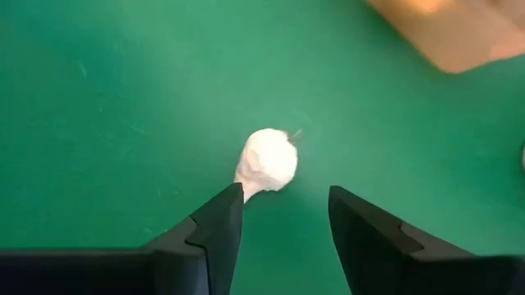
How far across, left or right, is the whitish garlic bulb near [265, 172] from the jaws?
Answer:
From here, 0.4 inches left.
For this image, determine the depth of the whitish garlic bulb near [265, 172].
Answer:
Approximately 6.6 inches.
